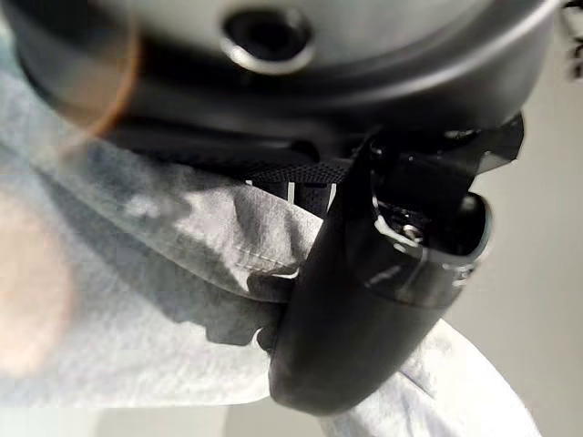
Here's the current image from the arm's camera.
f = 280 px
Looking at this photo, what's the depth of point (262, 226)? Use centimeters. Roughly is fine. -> Roughly 9 centimeters
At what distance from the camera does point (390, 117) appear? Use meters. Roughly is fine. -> Roughly 0.06 meters
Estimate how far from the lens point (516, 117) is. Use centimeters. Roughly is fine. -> Roughly 6 centimeters
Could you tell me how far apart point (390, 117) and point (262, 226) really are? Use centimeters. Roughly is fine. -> Roughly 5 centimeters
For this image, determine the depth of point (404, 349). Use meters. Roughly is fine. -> Roughly 0.07 meters
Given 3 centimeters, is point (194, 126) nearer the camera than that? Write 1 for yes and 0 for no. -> 0
